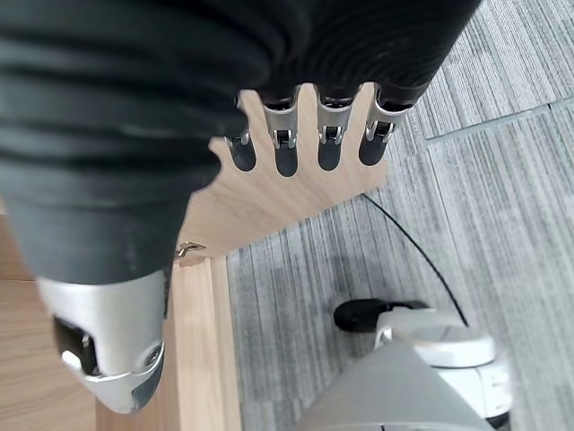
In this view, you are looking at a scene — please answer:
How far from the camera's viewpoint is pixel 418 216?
0.58 meters

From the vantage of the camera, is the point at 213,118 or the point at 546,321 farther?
the point at 546,321

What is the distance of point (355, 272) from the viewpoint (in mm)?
606

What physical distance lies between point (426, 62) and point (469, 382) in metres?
0.27

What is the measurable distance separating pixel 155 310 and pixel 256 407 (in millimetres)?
662

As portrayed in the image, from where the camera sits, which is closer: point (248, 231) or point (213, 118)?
point (213, 118)

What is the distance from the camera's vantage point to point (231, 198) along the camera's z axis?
1.386ft

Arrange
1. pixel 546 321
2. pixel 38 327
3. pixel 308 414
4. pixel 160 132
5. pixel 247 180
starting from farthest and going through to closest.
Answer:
pixel 38 327, pixel 546 321, pixel 247 180, pixel 308 414, pixel 160 132

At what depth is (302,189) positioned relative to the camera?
47.2 centimetres

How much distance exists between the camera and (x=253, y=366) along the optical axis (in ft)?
2.10

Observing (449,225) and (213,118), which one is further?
(449,225)

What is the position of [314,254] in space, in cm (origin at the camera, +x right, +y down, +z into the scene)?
(9.6, 5.8, 64.1)

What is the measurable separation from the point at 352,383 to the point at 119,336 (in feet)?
0.59

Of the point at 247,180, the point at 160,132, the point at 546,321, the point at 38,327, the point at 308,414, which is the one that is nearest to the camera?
the point at 160,132

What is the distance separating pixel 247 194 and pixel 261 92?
1.077ft

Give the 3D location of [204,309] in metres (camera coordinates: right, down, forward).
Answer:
(-0.154, 0.181, 0.636)

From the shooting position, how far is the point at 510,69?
570 millimetres

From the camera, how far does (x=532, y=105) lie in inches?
21.54

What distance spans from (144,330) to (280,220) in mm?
501

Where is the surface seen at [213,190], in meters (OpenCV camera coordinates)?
(-0.079, -0.052, 0.381)

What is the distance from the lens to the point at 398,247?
1.926 ft

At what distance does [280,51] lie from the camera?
0.06m

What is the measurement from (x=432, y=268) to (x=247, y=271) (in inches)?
15.72
